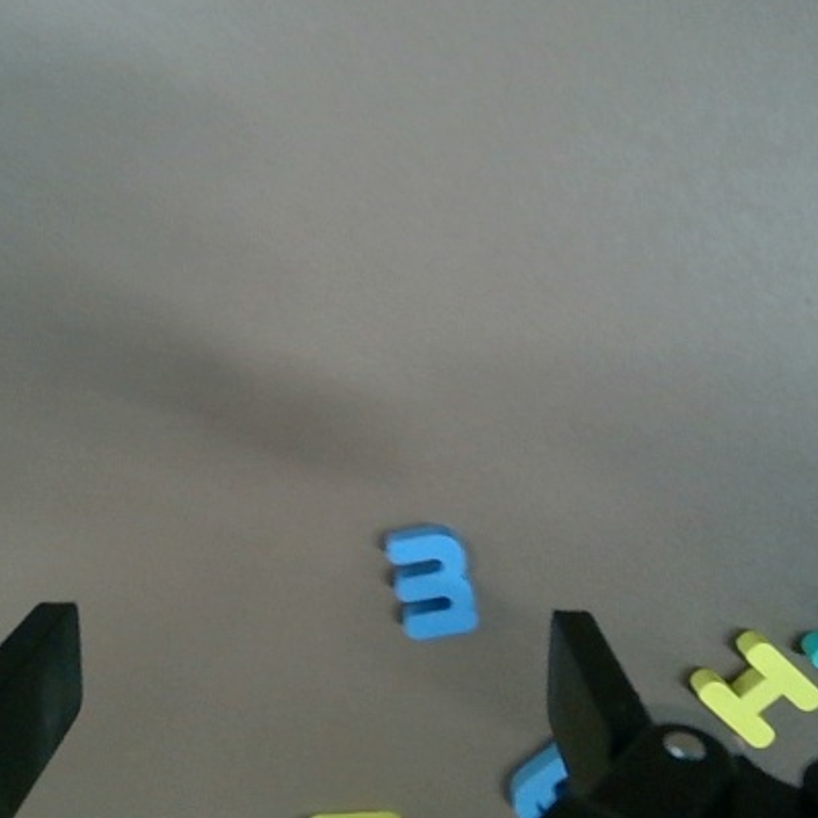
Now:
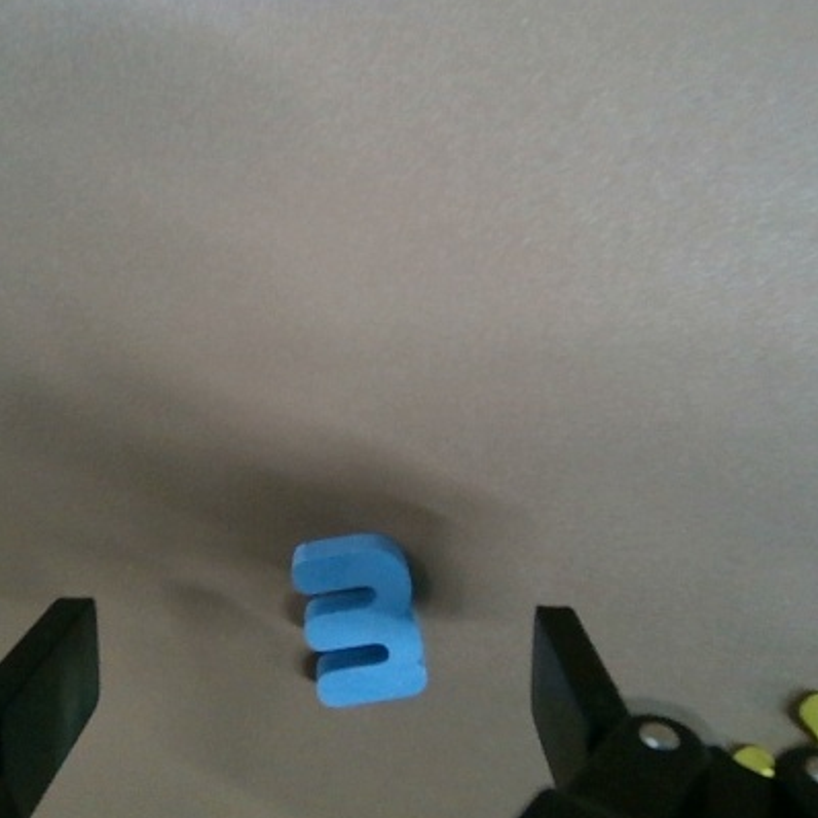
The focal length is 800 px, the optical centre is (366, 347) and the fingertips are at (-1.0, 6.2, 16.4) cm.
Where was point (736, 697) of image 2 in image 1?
[690, 634]
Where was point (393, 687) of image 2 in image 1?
[456, 625]
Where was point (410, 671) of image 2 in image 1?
[466, 614]
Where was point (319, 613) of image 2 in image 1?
[405, 577]
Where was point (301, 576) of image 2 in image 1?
[393, 554]
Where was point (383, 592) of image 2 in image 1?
[448, 563]
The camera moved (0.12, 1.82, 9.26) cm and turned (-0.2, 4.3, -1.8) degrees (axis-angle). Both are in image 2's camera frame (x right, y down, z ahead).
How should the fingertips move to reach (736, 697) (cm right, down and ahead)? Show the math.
Same point in image 1: (690, 634)
Lens distortion: small
With the camera's turn undone = (690, 634) rotated by (0.2, -4.3, 1.8) degrees = (613, 632)
Shift in x = 613 - 736 = -123 px
Pixels from centre = 613 - 366 = 247 px
Depth = (focal length × move right - pixels from centre × move ahead) / shift = (800 × 0.12 - 247 × 9.26) / (-123) = (96 - 2287.22) / (-123) = -2191.22 / (-123) = 17.8 cm
Right of the camera = (x - centre x) × depth / focal length = (736 - 366) × 17.8 / 800 = 8.2 cm
Down from the camera = (y - centre y) × depth / focal length = (697 - 347) × 17.8 / 800 = 7.8 cm
Offset = (right, down, depth) - fingertips = (8.2, 7.8, 17.8) - (-1.0, 6.2, 16.4) = (9.2, 1.6, 1.4) cm
If I closed now, would that point be between the fingertips? no
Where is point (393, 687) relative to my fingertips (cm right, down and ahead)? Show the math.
Same point in image 1: (456, 625)
Lens distortion: small
With the camera's turn undone = (456, 625) rotated by (0.2, -4.3, 1.8) degrees = (387, 622)
Shift in y = 622 - 687 = -65 px
Pixels from centre = 622 - 347 = 275 px
Depth = (focal length × move down - pixels from centre × move ahead) / shift = (800 × 1.82 - 275 × 9.26) / (-65) = (1456 - 2546.5) / (-65) = -1090.5 / (-65) = 16.8 cm
Right of the camera = (x - centre x) × depth / focal length = (393 - 366) × 16.8 / 800 = 0.6 cm
Down from the camera = (y - centre y) × depth / focal length = (687 - 347) × 16.8 / 800 = 7.1 cm
Offset = (right, down, depth) - fingertips = (0.6, 7.1, 16.8) - (-1.0, 6.2, 16.4) = (1.6, 0.9, 0.4) cm
If I closed now, would that point be between the fingertips? maybe
